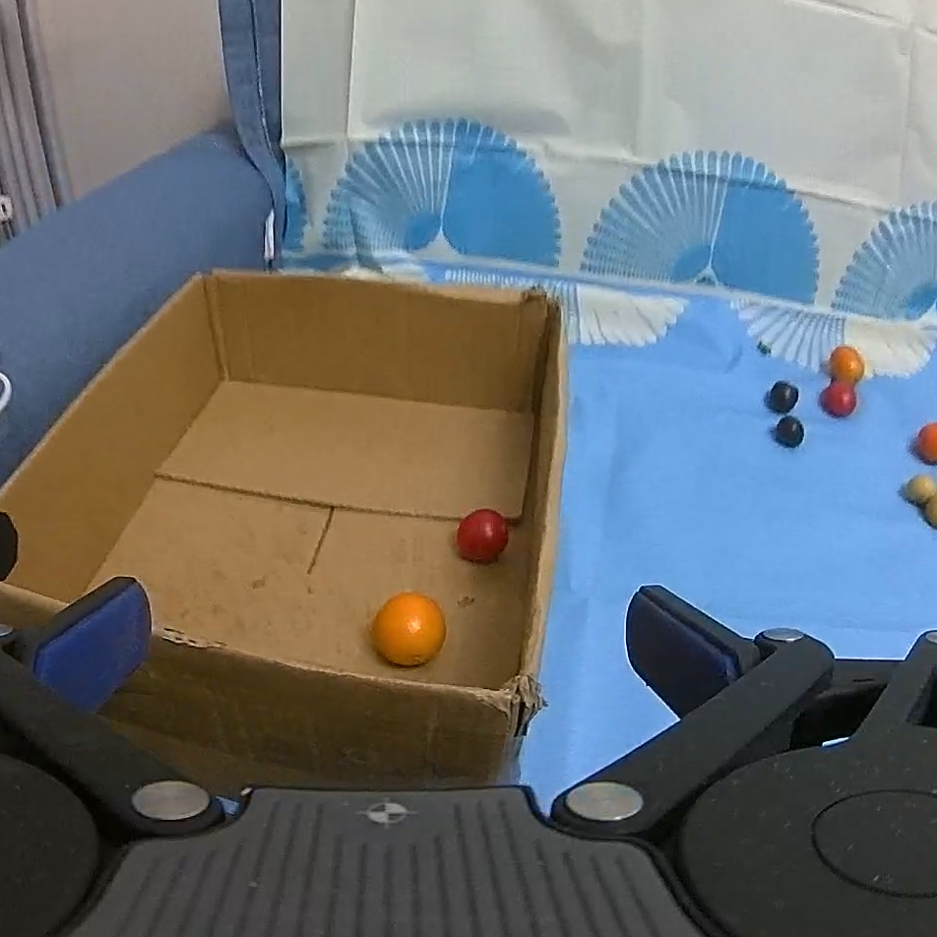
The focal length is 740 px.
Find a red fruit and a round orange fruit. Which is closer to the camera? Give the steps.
Red fruit: pixel (481, 536), depth ≈ 43.6 cm
Round orange fruit: pixel (409, 625), depth ≈ 36.4 cm
Comparison: 36.4 < 43.6
Closer to the camera: round orange fruit
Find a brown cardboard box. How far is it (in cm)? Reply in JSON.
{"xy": [279, 456], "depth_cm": 53.4}
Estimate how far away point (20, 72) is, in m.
0.945
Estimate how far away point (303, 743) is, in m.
0.293
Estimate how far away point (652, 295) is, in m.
0.744
